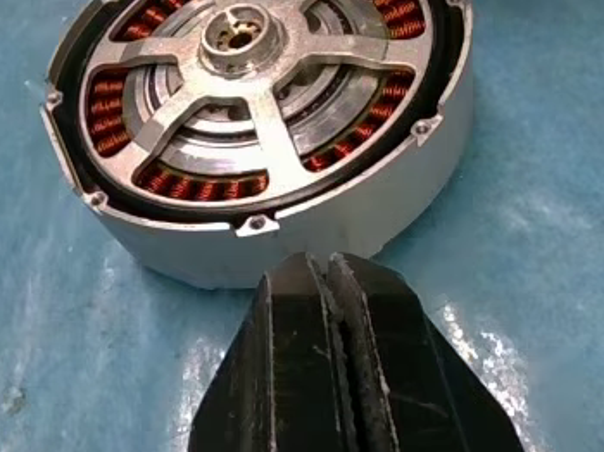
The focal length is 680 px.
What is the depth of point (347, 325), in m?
0.078
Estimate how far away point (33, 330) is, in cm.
16.1
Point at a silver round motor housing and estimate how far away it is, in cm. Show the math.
Position in the image: (257, 106)
Opposite edges: (55, 150), (470, 44)
Apparent span = sqrt((470 - 55)**2 + (150 - 44)**2) = 428 px
Actual span ~ 8.6 cm
Depth = focal length * actual span / apparent span = 680 * 8.6 / 428 = 13.7 cm
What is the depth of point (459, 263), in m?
0.143
